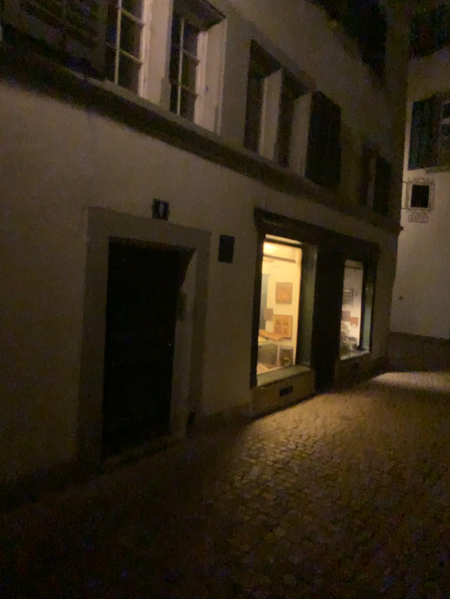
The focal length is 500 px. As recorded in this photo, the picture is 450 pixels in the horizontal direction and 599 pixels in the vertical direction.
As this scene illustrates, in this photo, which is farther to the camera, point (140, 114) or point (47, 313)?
point (140, 114)

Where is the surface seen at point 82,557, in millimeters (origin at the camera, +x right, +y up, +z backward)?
(-804, -1497, -2807)

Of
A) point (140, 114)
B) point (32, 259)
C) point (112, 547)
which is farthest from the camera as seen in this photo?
point (140, 114)

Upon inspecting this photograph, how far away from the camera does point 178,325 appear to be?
486 centimetres

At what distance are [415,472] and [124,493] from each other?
2.66m

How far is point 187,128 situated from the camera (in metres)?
4.46

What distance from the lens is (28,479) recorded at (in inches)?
131

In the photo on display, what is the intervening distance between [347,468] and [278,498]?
1.00 metres

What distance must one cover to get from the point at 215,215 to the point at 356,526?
2991 mm

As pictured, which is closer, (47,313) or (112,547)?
(112,547)

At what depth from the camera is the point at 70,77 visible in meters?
3.33

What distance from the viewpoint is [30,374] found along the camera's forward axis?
10.8ft

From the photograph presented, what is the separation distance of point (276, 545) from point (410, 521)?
112cm

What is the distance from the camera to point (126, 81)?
13.0ft

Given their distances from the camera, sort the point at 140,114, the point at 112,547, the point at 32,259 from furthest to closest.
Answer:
the point at 140,114 → the point at 32,259 → the point at 112,547

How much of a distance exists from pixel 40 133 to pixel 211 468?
296cm

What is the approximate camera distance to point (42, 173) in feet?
10.7

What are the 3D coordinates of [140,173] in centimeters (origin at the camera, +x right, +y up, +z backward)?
(-68, 98, -406)

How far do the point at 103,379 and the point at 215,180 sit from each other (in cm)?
219

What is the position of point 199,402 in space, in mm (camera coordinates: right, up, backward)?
(-250, -1105, -4996)

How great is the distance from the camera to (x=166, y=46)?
4301 millimetres

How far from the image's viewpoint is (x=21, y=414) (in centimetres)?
326
